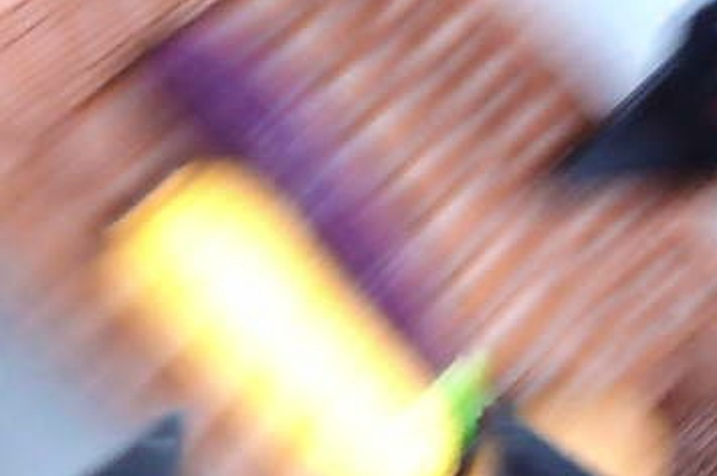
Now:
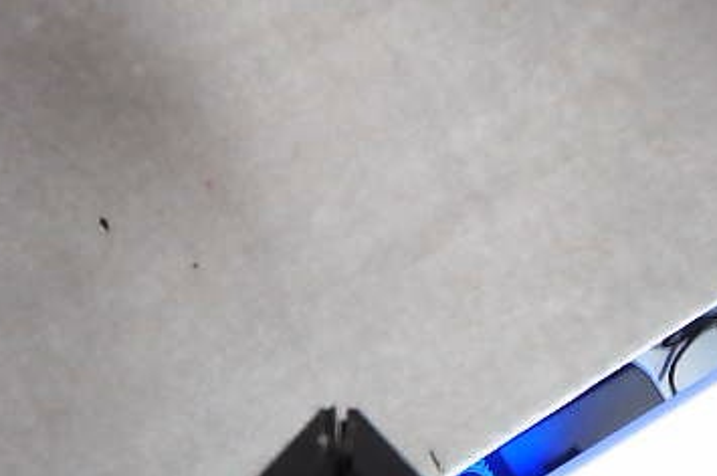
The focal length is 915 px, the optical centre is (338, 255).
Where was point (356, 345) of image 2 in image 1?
out of view
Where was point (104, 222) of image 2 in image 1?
out of view
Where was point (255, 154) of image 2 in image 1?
out of view
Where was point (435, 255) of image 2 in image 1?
out of view
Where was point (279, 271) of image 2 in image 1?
out of view
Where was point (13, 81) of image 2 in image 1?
out of view
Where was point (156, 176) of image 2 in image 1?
out of view
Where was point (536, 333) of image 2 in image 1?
out of view
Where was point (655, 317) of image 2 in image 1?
out of view
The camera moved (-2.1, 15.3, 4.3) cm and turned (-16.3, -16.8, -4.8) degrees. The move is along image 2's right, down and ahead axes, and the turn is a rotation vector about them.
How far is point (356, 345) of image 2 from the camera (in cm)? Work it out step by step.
Match in image 1: out of view, so can't triangulate
Estimated depth: about 36.1 cm
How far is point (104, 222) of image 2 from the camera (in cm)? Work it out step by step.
Match in image 1: out of view, so can't triangulate
Estimated depth: about 35.5 cm
